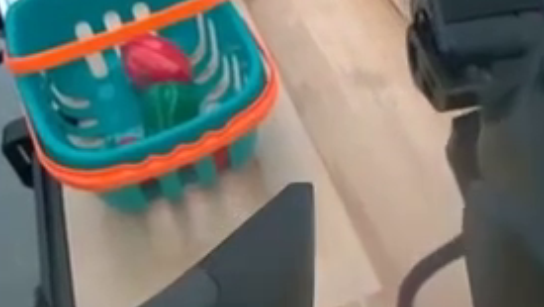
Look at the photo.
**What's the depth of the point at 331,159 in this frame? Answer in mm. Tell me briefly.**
The range from the camera to the point at 331,159 is 509 mm.

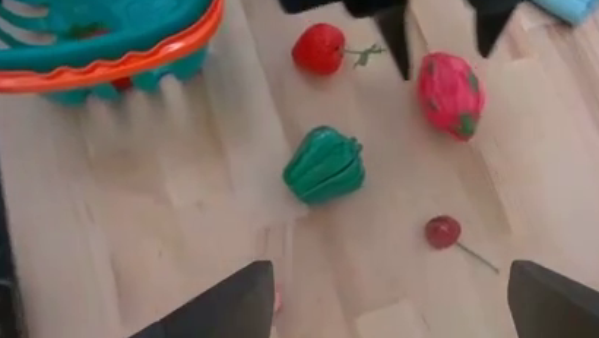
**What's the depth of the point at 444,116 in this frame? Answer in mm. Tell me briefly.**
The range from the camera to the point at 444,116 is 335 mm.

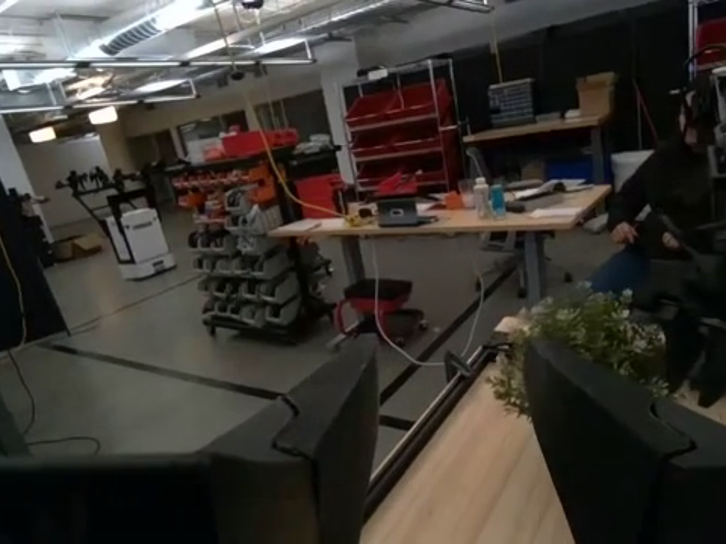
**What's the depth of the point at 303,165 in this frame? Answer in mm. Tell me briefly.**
The range from the camera to the point at 303,165 is 3488 mm.

